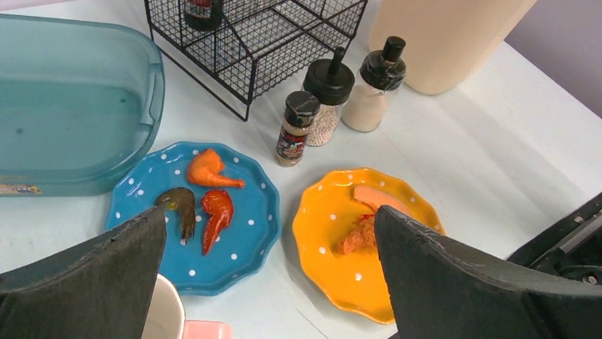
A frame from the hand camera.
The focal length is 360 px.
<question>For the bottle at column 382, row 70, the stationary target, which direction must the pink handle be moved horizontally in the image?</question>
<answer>right</answer>
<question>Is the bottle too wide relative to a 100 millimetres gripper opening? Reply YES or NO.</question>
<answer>NO.</answer>
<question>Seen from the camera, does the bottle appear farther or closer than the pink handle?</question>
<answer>farther</answer>
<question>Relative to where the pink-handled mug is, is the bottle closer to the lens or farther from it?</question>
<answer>farther</answer>
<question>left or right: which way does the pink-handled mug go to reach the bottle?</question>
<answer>right</answer>
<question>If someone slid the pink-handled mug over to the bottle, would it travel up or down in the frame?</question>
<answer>up</answer>
